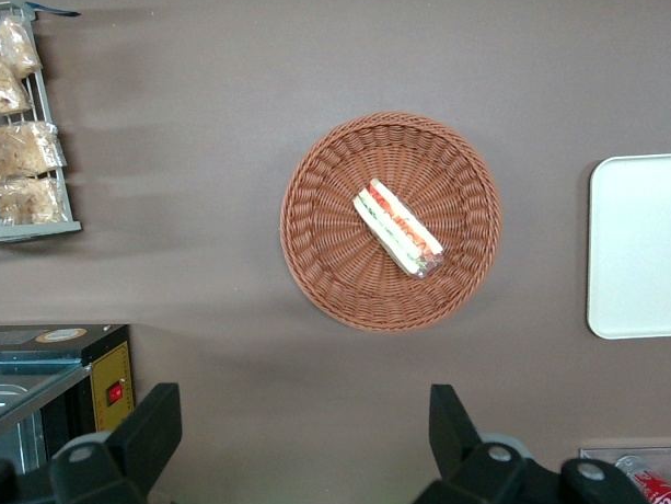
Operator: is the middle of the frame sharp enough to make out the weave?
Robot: Yes, the weave in the middle of the frame is clearly visible.
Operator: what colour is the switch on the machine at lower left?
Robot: The switch is red.
Operator: In the actual world, the tray located at [638, 249] is how far from the sandwich located at [397, 229]? Answer in cm. Just the number.
Robot: 37.4
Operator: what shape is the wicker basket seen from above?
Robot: round
